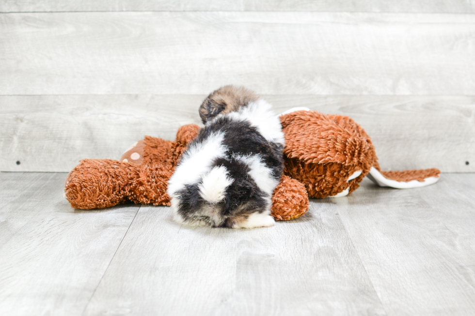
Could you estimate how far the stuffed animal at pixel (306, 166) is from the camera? About 1.025 metres.
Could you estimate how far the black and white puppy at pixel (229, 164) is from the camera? About 0.910 metres.
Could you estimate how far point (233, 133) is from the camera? About 0.939 metres.
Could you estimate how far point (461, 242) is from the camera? About 0.912 metres.
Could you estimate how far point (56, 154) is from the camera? About 1.206 metres.
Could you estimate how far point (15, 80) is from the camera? About 1.181 metres.
